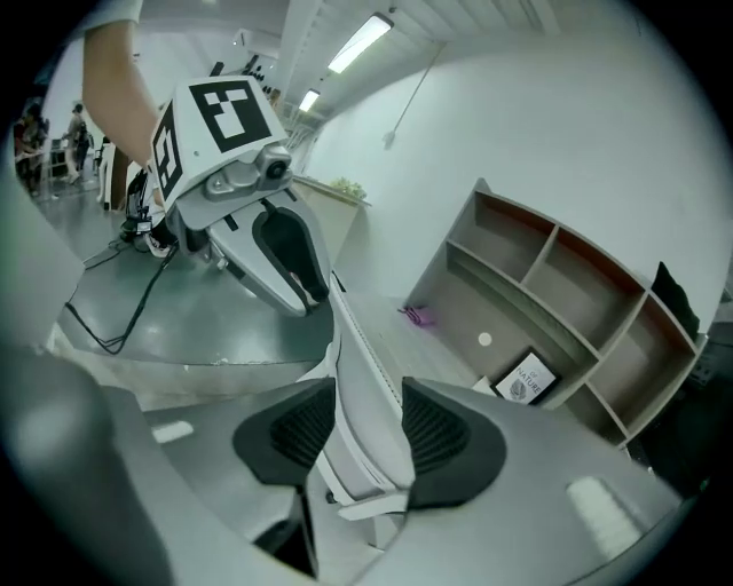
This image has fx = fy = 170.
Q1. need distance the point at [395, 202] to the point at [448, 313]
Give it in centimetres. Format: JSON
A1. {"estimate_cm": 75.1}

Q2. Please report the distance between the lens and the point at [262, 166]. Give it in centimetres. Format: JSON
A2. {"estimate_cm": 9.8}

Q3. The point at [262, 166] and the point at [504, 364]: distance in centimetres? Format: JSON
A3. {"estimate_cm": 77.7}

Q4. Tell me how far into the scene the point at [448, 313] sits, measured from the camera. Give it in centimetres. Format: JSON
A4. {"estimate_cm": 69.2}

